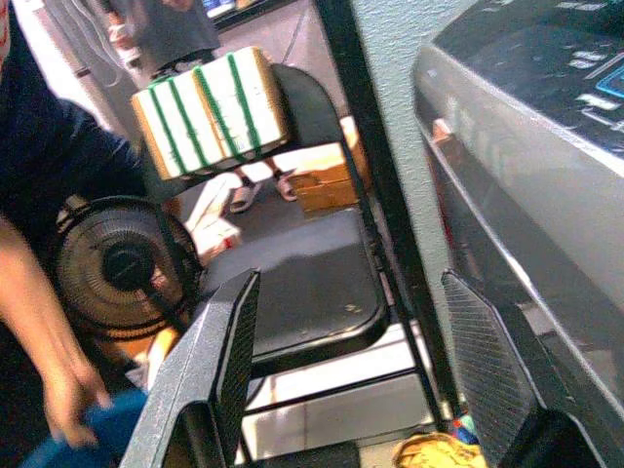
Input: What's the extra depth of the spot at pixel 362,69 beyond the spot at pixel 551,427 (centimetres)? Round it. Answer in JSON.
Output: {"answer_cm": 41}
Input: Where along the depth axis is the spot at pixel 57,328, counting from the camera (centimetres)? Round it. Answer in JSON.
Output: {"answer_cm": 65}
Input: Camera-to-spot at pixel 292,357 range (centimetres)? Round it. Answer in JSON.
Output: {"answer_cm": 66}
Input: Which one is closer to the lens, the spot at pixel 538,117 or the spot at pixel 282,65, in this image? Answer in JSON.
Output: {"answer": "spot at pixel 538,117"}
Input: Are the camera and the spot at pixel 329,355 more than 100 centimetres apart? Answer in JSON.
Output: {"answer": false}
